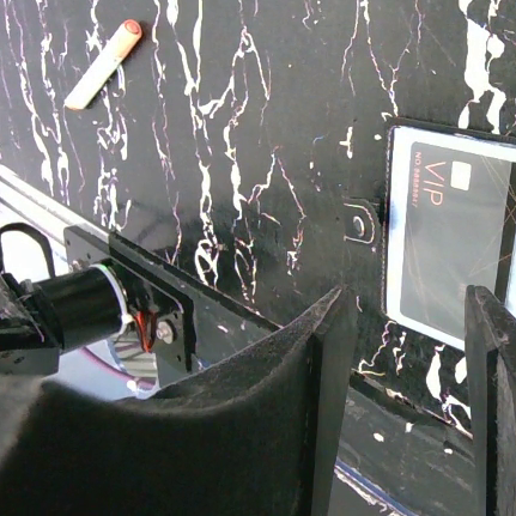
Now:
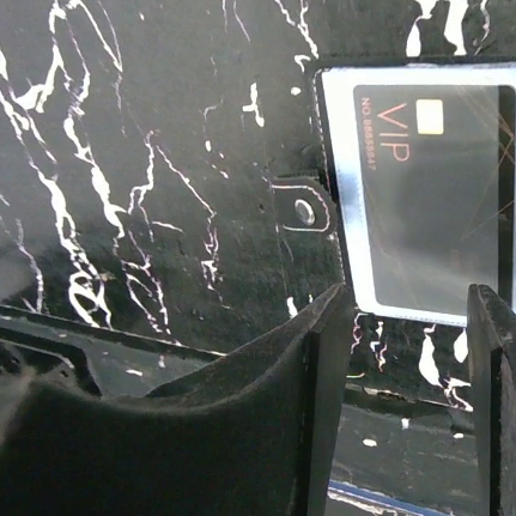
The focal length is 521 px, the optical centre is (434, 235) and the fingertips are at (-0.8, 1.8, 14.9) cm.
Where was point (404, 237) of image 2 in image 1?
[428, 264]
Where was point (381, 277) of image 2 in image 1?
[406, 292]
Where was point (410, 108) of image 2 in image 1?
[447, 166]
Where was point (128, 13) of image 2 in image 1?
[282, 62]
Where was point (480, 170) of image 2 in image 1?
[490, 224]
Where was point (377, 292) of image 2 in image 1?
[402, 305]
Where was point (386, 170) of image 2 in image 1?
[423, 209]
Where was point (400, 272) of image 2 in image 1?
[421, 292]
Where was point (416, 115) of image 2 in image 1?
[451, 172]
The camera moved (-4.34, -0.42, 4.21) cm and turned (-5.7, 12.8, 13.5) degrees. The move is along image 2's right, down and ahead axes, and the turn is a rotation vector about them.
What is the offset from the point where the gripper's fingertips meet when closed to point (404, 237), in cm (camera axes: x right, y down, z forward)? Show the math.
Match in image 1: (428, 264)
Lens distortion: small
Without the rotation = (428, 264) rotated by (5.7, -12.8, -13.5) degrees = (311, 227)
Shift in x = 311 - 404 = -93 px
Pixels from centre = 311 - 434 = -123 px
Depth = (focal length · move right - pixels from centre · move ahead) / shift = (521 · (-4.34) - (-123) · 4.21) / (-93) = (-2261.14 - (-517.83)) / (-93) = -1743.31 / (-93) = 18.7 cm
Right of the camera = (x - centre x) · depth / focal length = (404 - 434) · 18.7 / 521 = -1.1 cm
Down from the camera = (y - centre y) · depth / focal length = (237 - 235) · 18.7 / 521 = 0.1 cm
From the fingertips = (right, down, depth) - fingertips = (-1.1, 0.1, 18.7) - (-0.8, 1.8, 14.9) = (-0.3, -1.7, 3.8) cm
If I closed now, would that point be between the fingertips? no
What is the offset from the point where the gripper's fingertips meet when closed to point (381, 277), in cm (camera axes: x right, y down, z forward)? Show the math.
Match in image 1: (406, 292)
Lens distortion: small
Without the rotation = (406, 292) rotated by (5.7, -12.8, -13.5) degrees = (296, 260)
Shift in x = 296 - 381 = -85 px
Pixels from centre = 296 - 434 = -138 px
Depth = (focal length · move right - pixels from centre · move ahead) / shift = (521 · (-4.34) - (-138) · 4.21) / (-85) = (-2261.14 - (-580.98)) / (-85) = -1680.16 / (-85) = 19.8 cm
Right of the camera = (x - centre x) · depth / focal length = (381 - 434) · 19.8 / 521 = -2.0 cm
Down from the camera = (y - centre y) · depth / focal length = (277 - 235) · 19.8 / 521 = 1.6 cm
From the fingertips = (right, down, depth) - fingertips = (-2.0, 1.6, 19.8) - (-0.8, 1.8, 14.9) = (-1.2, -0.2, 4.9) cm
If I closed now, would that point be between the fingertips? no
